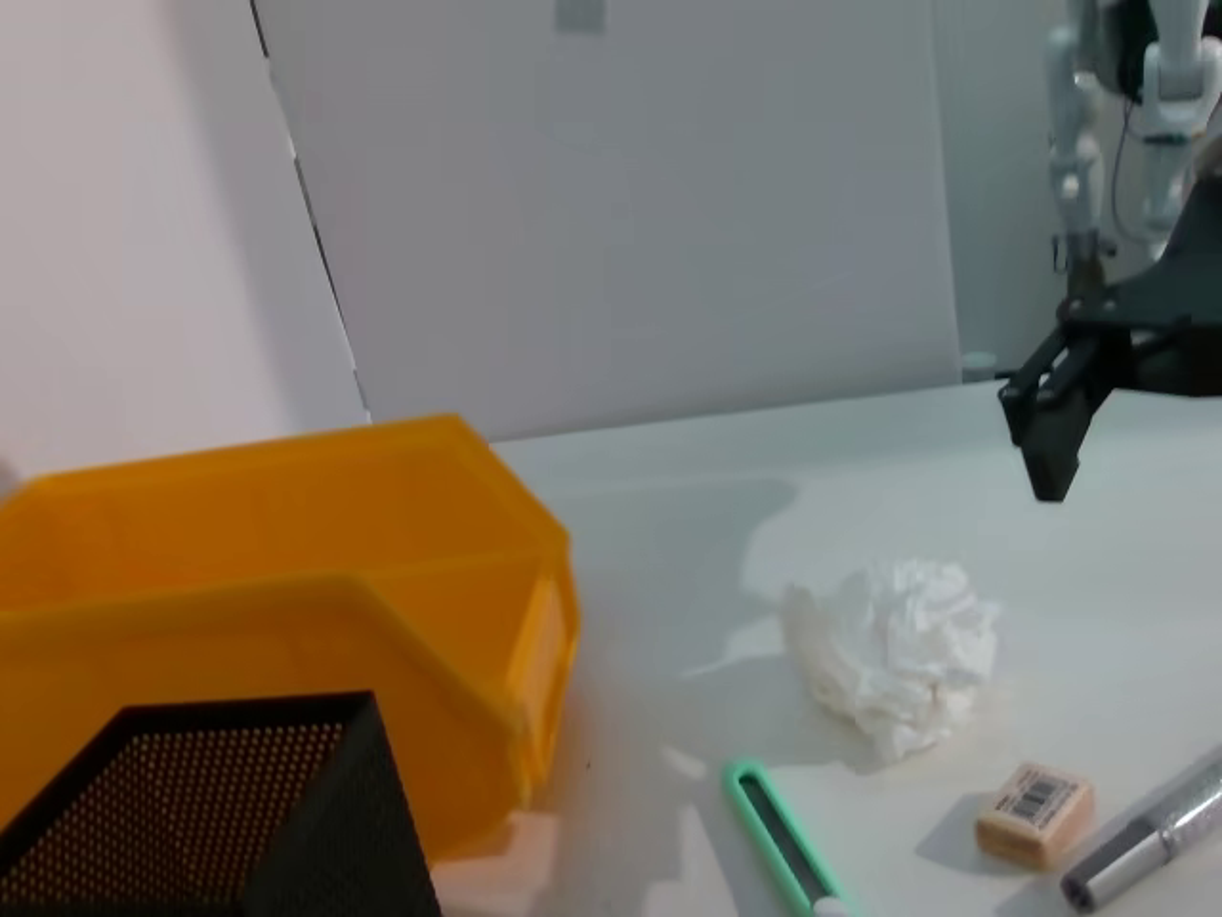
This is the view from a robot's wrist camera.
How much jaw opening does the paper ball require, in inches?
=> 2.7
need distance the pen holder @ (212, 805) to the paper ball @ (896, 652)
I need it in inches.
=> 8.9
